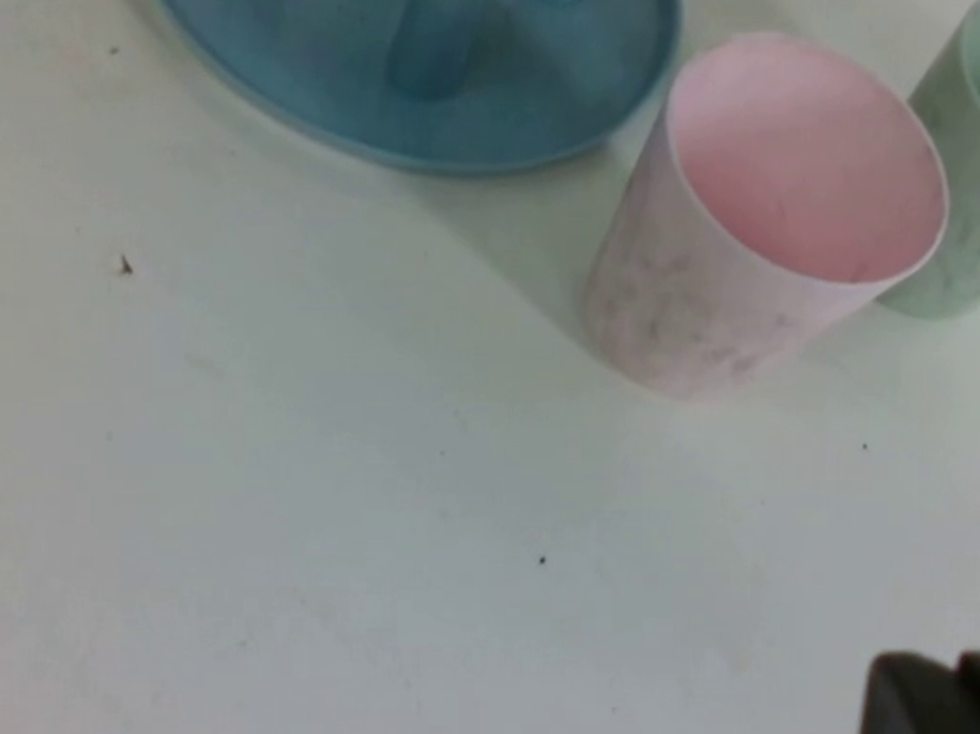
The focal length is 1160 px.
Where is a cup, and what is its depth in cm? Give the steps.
Position in the image: (785, 192)
Endpoints: (697, 395), (851, 64)
Size in pixels = √((851 - 697)² + (395 - 64)²) = 365 px
Real size ≈ 9.8 cm
Distance = focal length × real size / size in pixels = 1160 × 9.8 / 365 = 31.1 cm
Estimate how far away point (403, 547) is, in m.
0.31
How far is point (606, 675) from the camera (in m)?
0.31
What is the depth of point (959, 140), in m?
0.33
